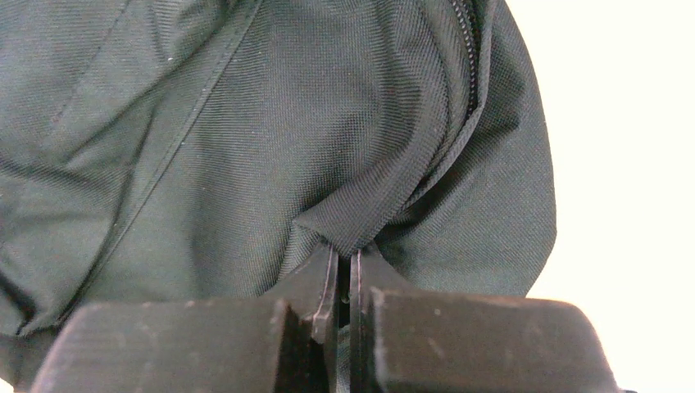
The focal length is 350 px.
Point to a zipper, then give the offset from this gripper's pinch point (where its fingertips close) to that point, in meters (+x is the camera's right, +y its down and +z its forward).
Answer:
(472, 57), offset (0.052, -0.067, -0.024)

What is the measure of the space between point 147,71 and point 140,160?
0.044m

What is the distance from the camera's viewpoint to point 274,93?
0.489ft

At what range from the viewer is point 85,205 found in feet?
0.564

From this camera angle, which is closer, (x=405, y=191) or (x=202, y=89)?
(x=405, y=191)

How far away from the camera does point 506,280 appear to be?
14.8cm

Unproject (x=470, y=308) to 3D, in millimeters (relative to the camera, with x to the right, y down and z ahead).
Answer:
(12, 11, 34)

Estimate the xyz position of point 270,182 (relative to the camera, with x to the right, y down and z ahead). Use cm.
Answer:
(-3.3, -0.5, 15.9)

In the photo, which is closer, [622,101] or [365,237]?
[365,237]

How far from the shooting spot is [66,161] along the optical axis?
16.1 cm

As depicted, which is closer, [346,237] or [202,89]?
[346,237]

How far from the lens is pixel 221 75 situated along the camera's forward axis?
0.493 feet

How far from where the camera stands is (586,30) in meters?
0.163

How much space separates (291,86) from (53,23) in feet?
0.315

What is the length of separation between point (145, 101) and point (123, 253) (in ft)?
0.268

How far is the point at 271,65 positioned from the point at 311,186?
5.4 cm

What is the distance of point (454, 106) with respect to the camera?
12.8 centimetres

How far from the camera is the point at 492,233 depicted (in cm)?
14.1
